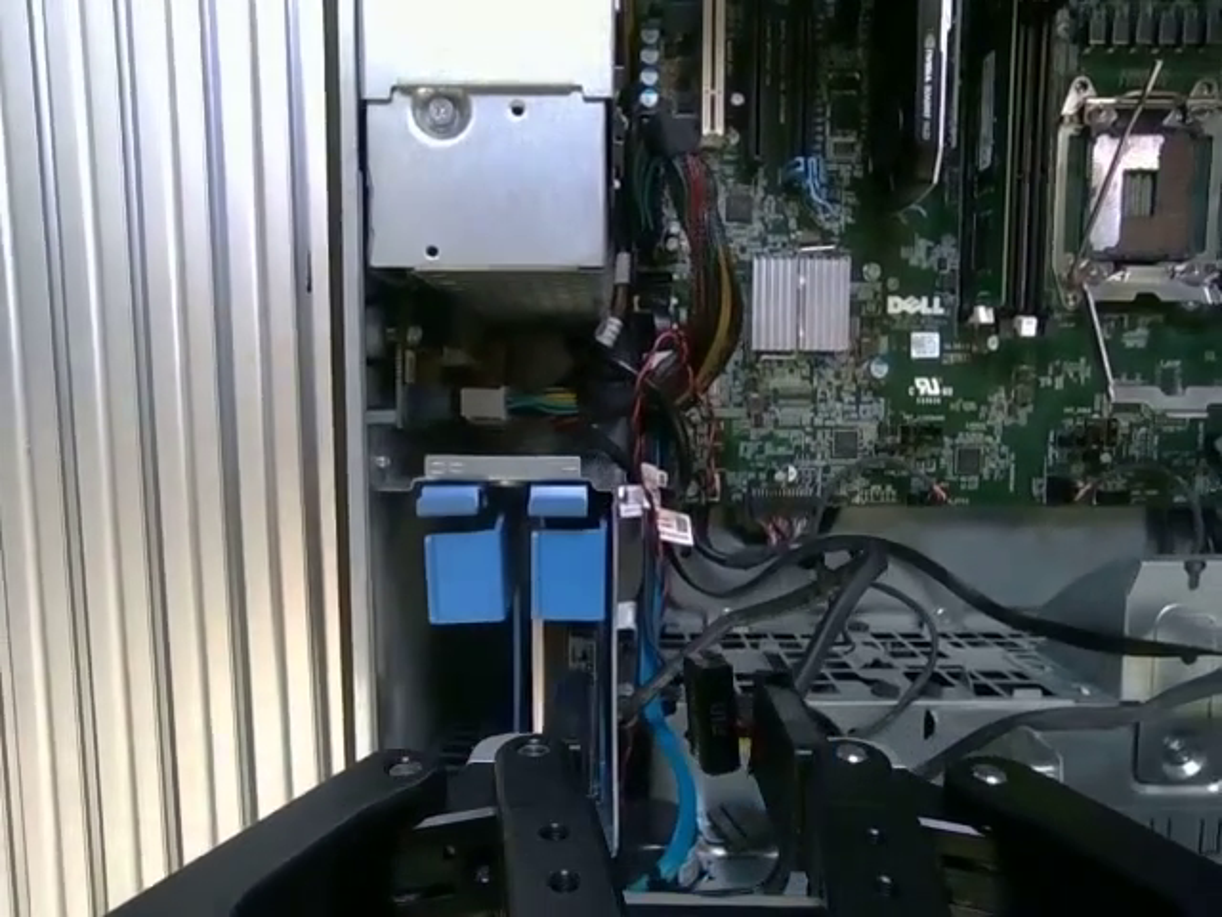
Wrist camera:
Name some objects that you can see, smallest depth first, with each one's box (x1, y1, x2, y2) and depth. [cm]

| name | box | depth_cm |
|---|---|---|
| blue cable | [632, 569, 697, 890] | 21.9 |
| black cable | [913, 669, 1222, 779] | 23.9 |
| black cable connector | [643, 111, 701, 160] | 27.0 |
| black cable | [594, 346, 695, 493] | 27.2 |
| black cable | [852, 583, 941, 739] | 27.7 |
| blue cable | [783, 157, 834, 216] | 32.7 |
| green motherboard | [705, 0, 1222, 504] | 32.8 |
| silver heatsink | [750, 252, 852, 353] | 33.6 |
| CPU socket | [1052, 78, 1222, 308] | 33.6 |
| black cable | [691, 508, 792, 569] | 34.6 |
| black cable | [621, 585, 819, 722] | 35.3 |
| black cable | [666, 544, 779, 600] | 35.6 |

